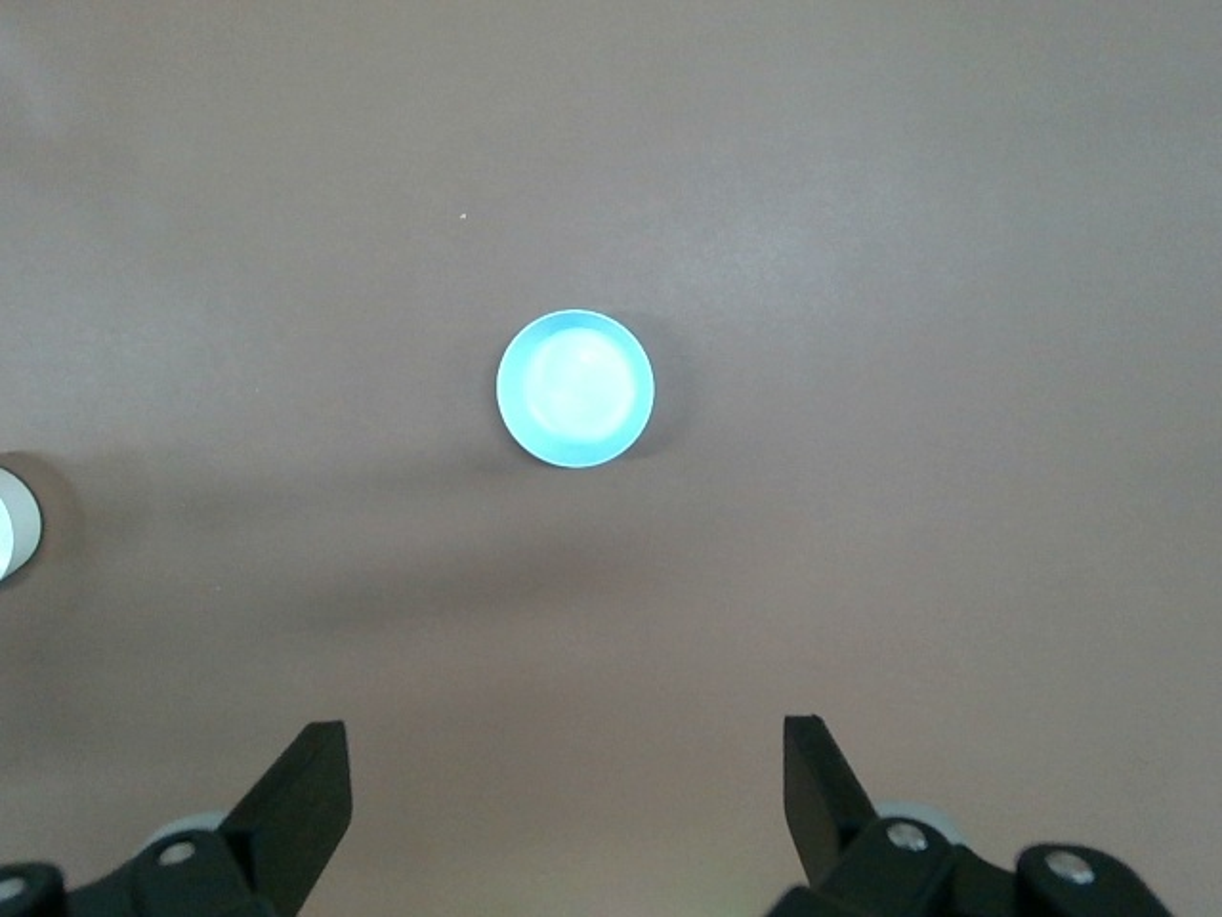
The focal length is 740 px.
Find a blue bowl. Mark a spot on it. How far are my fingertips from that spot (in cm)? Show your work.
Where the fingertips would meet: at (567, 730), depth ~ 16.4 cm
Blue bowl: at (575, 377), depth ~ 60.4 cm
Forward = object depth - fingertip depth = 60.4 - 16.4 = 44.0 cm
Right of the fingertips ~ -2.2 cm
Down from the fingertips ~ -12.8 cm
Total distance = sqrt(forward**2 + right**2 + down**2) = sqrt(44.0**2 + (-2.2)**2 + (-12.8)**2) = 45.9 cm
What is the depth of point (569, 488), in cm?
62.2
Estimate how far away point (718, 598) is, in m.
0.633
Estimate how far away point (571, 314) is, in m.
0.581
